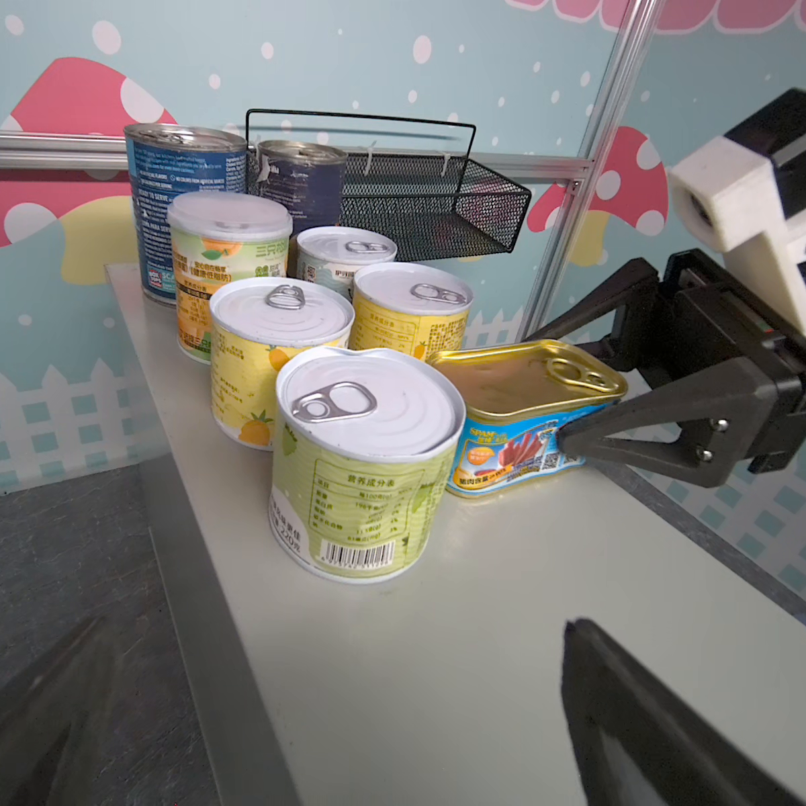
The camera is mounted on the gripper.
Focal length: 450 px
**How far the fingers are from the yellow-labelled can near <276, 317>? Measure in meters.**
0.162

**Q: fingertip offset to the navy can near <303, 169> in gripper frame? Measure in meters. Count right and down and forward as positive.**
-0.021, -0.073, 0.318

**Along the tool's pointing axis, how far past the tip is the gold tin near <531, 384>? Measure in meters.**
0.138

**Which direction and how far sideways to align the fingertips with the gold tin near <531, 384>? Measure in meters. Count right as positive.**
0.099

